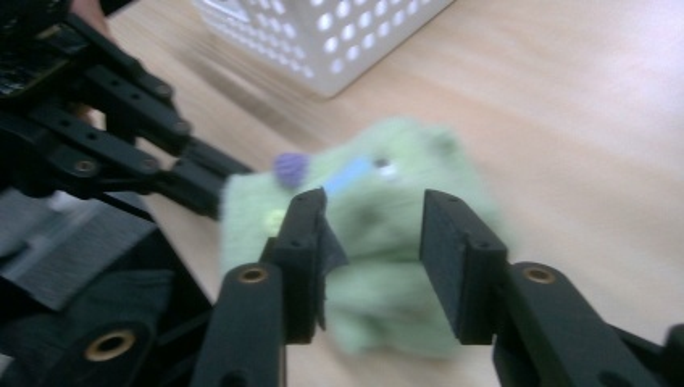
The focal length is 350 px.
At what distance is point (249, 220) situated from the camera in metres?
0.147

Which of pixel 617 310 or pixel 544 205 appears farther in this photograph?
pixel 544 205

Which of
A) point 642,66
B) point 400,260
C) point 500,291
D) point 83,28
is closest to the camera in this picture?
point 500,291

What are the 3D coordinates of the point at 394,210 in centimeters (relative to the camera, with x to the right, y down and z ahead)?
(1.6, 0.5, 10.3)

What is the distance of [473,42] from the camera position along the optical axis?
0.246m

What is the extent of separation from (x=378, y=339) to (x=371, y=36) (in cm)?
19.4

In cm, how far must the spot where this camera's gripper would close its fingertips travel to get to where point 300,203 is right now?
2.9

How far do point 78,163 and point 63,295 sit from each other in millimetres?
1180

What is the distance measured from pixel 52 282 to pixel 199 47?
1.112 metres

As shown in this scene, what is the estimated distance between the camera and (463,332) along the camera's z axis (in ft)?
0.240

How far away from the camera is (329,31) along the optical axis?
211mm

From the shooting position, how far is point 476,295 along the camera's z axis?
72 mm

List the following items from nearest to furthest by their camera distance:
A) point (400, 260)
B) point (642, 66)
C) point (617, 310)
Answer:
point (400, 260) → point (617, 310) → point (642, 66)

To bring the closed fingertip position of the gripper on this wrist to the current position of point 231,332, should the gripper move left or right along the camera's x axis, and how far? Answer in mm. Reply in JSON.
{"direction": "left", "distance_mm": 25}

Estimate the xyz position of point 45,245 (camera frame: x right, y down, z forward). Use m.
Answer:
(-0.978, 0.175, 1.152)

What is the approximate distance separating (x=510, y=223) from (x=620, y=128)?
0.081m

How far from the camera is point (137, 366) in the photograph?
0.168 feet

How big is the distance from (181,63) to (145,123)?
0.652 ft

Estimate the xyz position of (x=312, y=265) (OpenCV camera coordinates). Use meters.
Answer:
(-0.006, 0.014, 0.070)

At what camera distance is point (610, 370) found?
47 millimetres

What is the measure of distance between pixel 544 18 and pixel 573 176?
0.136 m

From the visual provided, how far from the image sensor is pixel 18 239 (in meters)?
1.206

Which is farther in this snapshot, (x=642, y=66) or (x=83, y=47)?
(x=642, y=66)

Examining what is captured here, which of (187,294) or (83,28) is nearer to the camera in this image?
(83,28)

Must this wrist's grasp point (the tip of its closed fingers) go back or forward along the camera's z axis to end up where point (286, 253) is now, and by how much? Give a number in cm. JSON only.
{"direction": "back", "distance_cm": 4.3}

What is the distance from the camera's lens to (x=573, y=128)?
0.187 metres

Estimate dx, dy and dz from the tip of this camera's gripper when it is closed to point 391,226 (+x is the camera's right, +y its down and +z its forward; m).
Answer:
(0.006, 0.003, -0.008)
